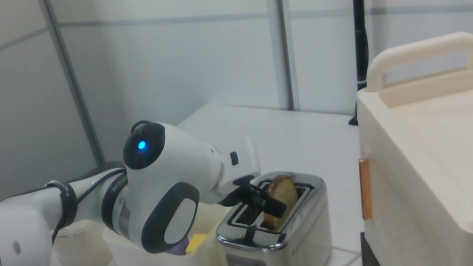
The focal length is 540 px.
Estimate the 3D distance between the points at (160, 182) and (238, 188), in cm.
17.8
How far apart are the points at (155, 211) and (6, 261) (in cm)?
22.7
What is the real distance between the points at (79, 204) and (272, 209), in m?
0.317
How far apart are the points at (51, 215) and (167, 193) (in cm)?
16.1
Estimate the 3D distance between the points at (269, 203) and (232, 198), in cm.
6.4
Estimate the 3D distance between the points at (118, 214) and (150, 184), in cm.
7.8
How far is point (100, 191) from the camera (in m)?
0.795
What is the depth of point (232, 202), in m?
0.876
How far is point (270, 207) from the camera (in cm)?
89.0
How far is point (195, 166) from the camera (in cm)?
75.2
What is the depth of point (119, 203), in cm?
76.9
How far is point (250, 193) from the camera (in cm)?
89.1
